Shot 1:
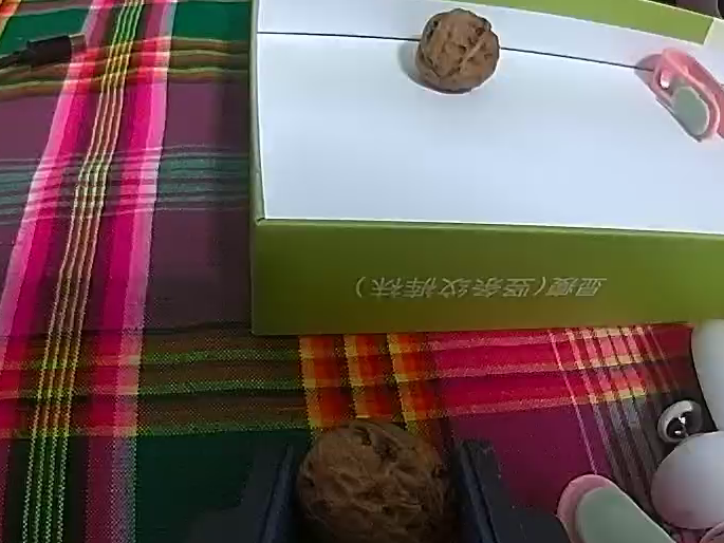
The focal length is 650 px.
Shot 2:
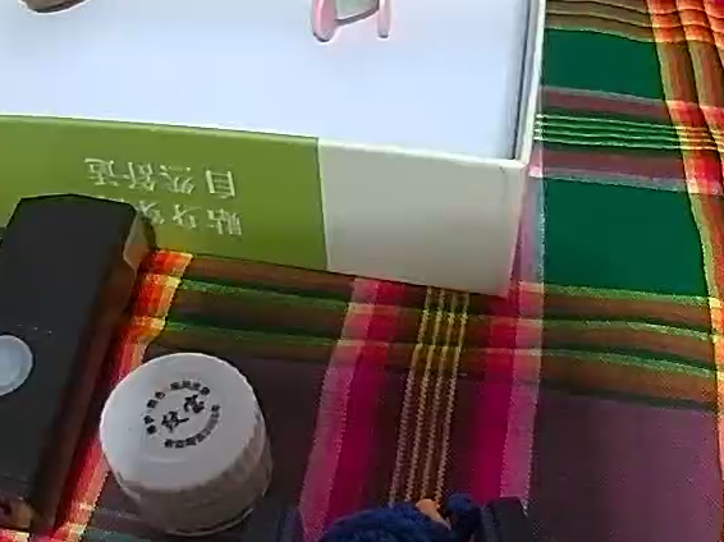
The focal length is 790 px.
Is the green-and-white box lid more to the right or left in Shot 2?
left
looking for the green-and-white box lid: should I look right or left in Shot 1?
right
